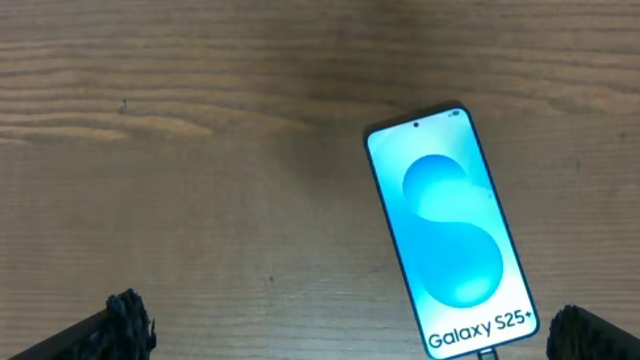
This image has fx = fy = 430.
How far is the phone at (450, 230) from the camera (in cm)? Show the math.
Actual span: about 7.4 cm
Edge pixels: (396, 247), (503, 214)
Apparent span = sqrt((503 - 396)^2 + (247 - 214)^2) = 112 px
Depth = focal length * actual span / apparent span = 430 * 7.4 / 112 = 28.4 cm
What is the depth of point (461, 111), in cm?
29.3
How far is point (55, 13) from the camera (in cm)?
33.1
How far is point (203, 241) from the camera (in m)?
0.297
